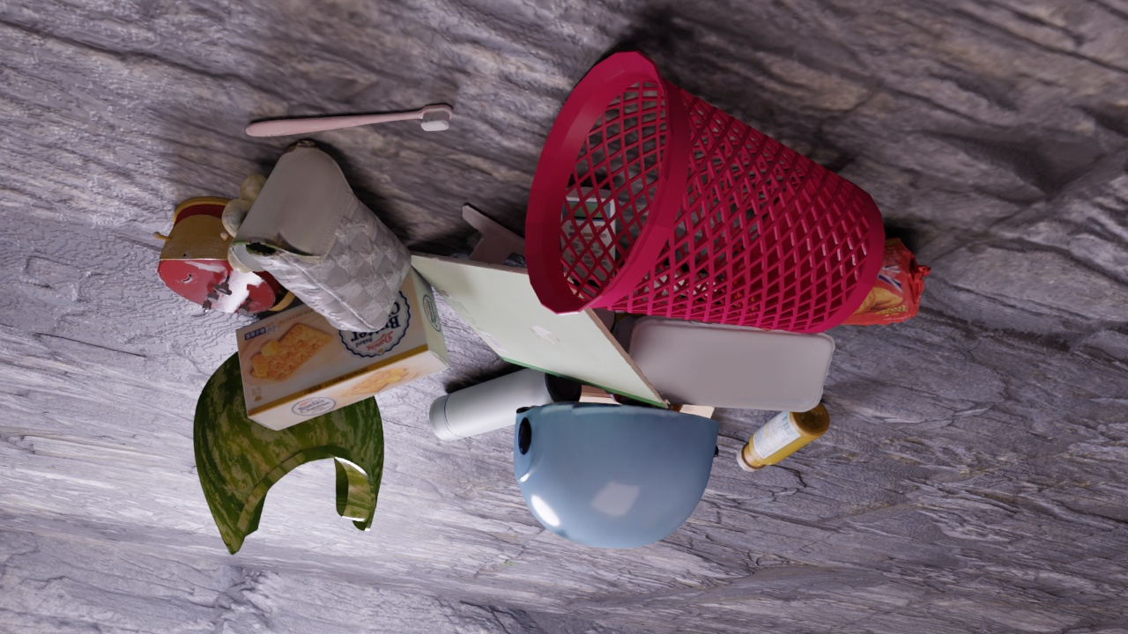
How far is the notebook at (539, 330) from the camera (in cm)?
77.3
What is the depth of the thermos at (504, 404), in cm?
106.1
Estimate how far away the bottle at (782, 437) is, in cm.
110.3
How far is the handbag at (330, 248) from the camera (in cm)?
73.6
